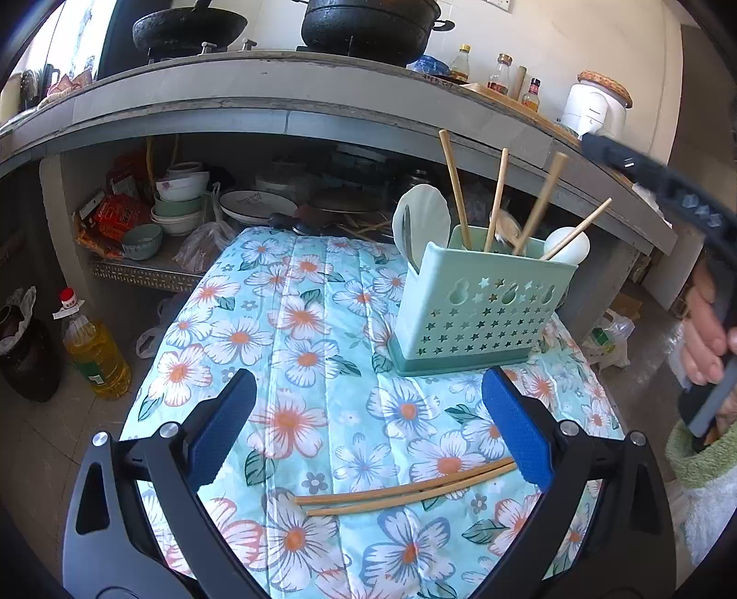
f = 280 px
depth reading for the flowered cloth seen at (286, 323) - 11.5 inches
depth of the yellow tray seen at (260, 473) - not in frame
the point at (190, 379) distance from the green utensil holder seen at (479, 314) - 10.7 inches
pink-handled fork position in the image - no pink-handled fork in this image
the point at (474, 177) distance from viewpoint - 25.2 inches
